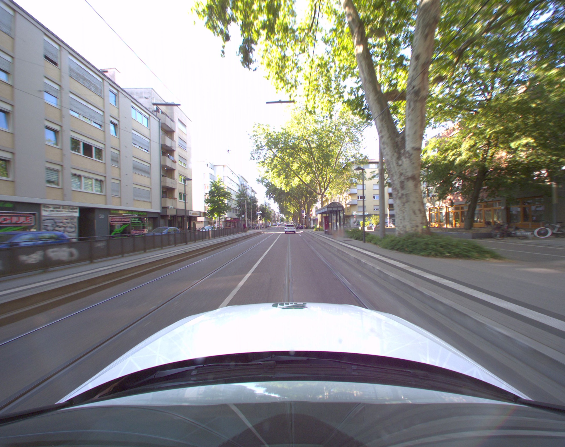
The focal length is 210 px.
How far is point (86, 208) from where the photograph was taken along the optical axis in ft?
58.2

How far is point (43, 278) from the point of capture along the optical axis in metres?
5.31

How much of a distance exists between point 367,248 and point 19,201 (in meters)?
19.9

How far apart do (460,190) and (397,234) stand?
615 inches

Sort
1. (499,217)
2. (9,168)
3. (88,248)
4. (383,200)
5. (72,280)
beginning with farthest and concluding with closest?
(499,217)
(9,168)
(383,200)
(88,248)
(72,280)

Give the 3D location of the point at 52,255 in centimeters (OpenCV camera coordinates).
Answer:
(-718, 101, 649)

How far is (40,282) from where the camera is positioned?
482 cm

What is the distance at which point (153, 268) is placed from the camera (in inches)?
282

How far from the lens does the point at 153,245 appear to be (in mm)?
11295

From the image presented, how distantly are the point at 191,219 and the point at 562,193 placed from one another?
139 ft

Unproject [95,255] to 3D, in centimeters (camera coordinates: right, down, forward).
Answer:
(-718, 121, 794)

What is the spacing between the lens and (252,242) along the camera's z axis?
711 inches

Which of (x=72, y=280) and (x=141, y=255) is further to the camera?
(x=141, y=255)

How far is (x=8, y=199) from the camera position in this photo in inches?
477

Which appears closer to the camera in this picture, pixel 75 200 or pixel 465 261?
pixel 465 261

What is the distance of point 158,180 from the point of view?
26.3 meters

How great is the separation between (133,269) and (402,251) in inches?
368

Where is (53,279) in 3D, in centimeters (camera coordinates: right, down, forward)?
(-577, 139, 524)

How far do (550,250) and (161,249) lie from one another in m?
18.0

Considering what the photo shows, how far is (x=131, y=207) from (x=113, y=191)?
7.95 ft

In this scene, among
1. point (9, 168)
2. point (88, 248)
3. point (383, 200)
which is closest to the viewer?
point (88, 248)

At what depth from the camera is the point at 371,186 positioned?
53984mm

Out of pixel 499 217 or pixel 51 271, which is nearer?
pixel 51 271
